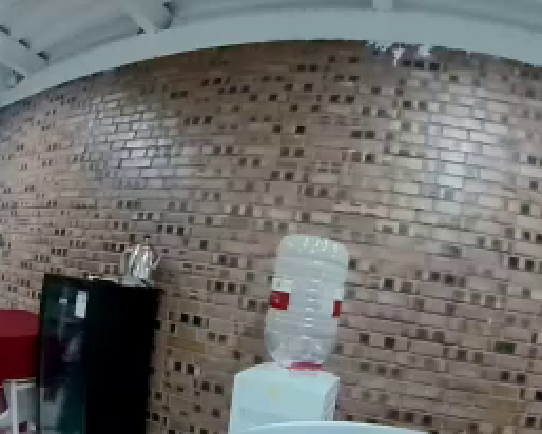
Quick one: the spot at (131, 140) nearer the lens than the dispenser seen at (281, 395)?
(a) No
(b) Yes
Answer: a
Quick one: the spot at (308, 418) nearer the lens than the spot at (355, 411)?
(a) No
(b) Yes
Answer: b
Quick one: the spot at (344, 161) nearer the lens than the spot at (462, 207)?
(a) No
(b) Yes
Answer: a
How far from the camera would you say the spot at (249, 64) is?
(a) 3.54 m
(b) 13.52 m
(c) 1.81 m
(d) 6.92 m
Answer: c
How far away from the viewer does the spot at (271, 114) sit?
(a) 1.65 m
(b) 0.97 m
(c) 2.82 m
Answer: a
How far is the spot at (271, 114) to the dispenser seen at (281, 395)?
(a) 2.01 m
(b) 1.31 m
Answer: b
